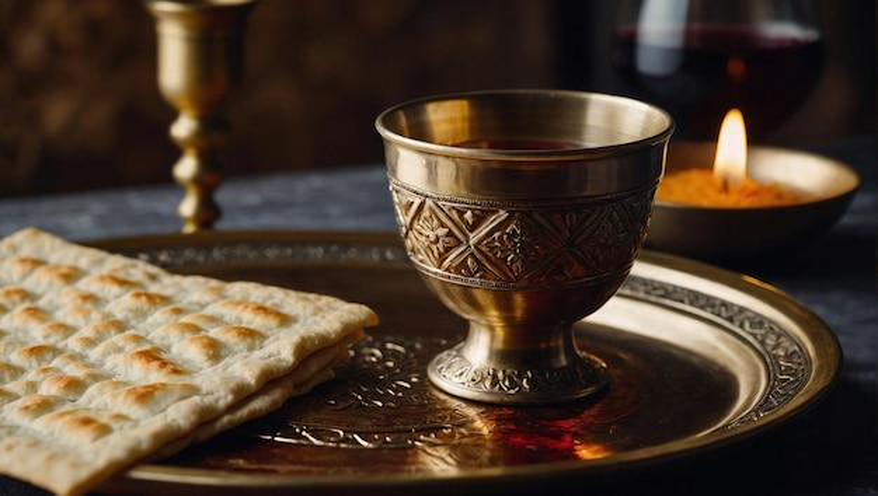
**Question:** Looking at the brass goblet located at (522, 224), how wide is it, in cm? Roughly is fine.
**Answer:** 9 centimeters

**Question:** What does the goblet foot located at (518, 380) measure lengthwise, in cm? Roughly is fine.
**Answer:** 6 centimeters

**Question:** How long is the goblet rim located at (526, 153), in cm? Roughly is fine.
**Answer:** 9 centimeters

